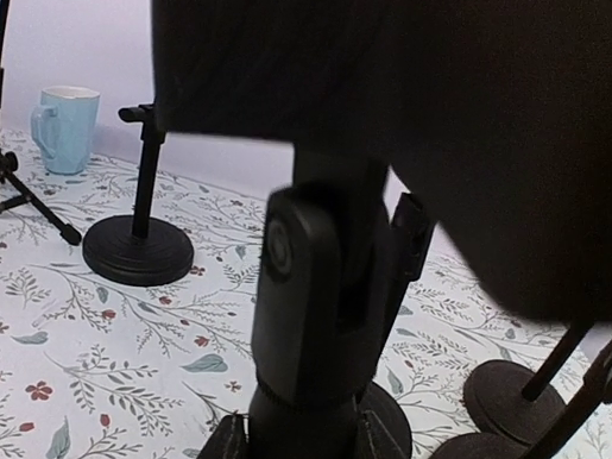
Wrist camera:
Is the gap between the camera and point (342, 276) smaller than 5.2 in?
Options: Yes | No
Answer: Yes
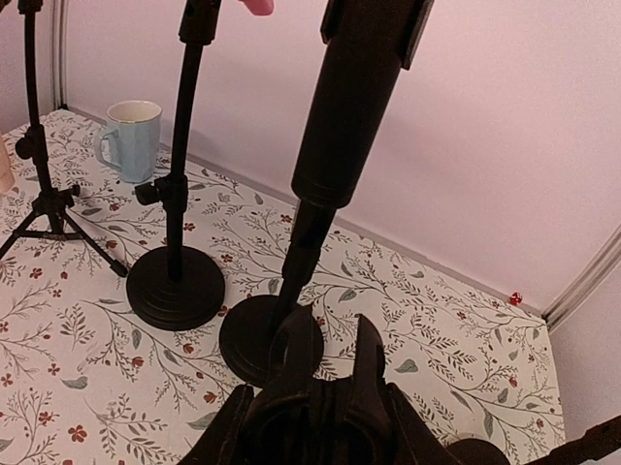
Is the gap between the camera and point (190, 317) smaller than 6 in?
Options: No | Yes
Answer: No
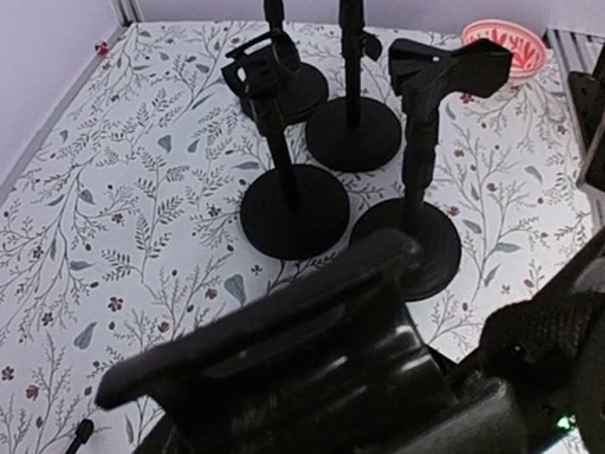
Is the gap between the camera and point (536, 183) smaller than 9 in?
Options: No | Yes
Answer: No
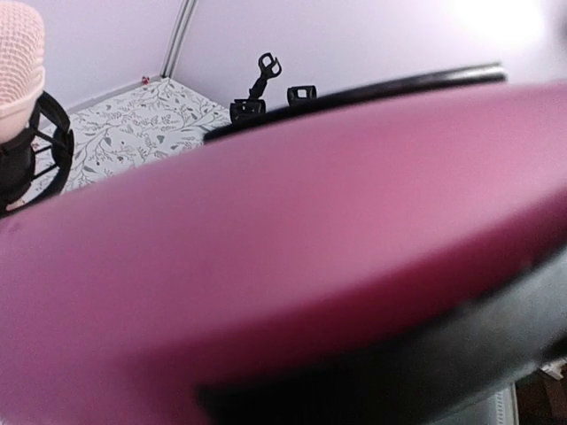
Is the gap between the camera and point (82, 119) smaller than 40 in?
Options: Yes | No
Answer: Yes
